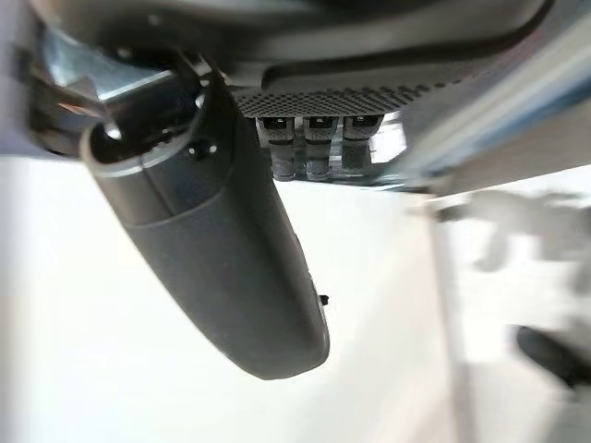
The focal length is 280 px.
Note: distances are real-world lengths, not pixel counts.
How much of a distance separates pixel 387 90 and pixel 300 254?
0.149 feet

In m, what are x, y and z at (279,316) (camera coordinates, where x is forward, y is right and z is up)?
(0.073, -0.004, -0.022)

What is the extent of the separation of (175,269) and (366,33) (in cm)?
5.8

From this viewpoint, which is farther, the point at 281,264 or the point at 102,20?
the point at 281,264

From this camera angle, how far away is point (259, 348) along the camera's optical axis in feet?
0.255

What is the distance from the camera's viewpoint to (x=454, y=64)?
5.5 cm

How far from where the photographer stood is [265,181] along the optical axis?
0.200 ft

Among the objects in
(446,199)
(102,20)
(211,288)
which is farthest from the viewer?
(446,199)

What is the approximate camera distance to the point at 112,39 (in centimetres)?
4.4

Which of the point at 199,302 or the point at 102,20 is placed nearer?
the point at 102,20

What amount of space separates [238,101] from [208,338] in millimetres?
63

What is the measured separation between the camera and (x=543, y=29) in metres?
0.119

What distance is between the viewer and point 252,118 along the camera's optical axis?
0.098 meters

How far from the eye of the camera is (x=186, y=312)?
71 mm

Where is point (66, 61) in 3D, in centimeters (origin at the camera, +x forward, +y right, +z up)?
(4.5, -3.7, 2.7)

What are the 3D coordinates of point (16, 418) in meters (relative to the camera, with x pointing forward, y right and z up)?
(0.201, -0.206, -0.139)

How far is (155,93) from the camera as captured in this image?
48 millimetres

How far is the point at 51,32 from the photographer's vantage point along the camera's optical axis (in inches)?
1.68

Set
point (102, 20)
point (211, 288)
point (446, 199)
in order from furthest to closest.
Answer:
point (446, 199)
point (211, 288)
point (102, 20)

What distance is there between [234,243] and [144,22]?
0.128ft

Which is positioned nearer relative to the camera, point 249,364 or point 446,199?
point 249,364

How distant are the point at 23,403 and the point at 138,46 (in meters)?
0.287

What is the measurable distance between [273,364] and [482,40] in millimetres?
91
